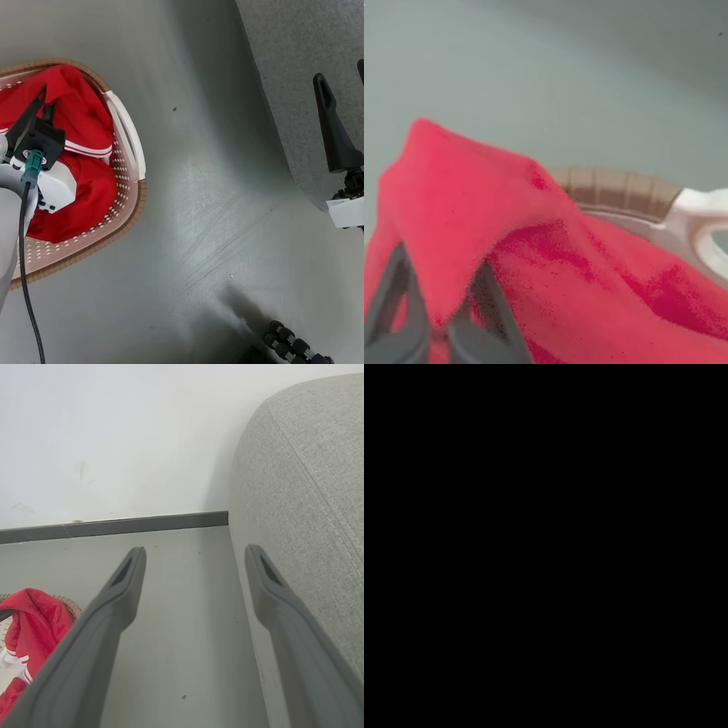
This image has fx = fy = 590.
Depth reading at the point at <592, 116>? (Unit: cm) Digits only.
35.6
Which is closer to where the photo was taken from, the point at <523, 9> or the point at <532, 141>?
point at <532, 141>
Can you tell how far the point at <578, 20> is from the camera? (Unit: cm) Digits only.
39.8
Along the viewing direction, how far away is the point at <386, 105>? (Unit: cm) Digits only.
36.2
What is the distance between the camera and the point at <476, 40>? (Unit: cm) Digits only.
39.0
Check: the point at <543, 136> nearer than 60 cm to camera? True or false?
True.
Distance, the point at <523, 9> to the point at <592, 116>? (Unit: cm) Digits only.
10.3
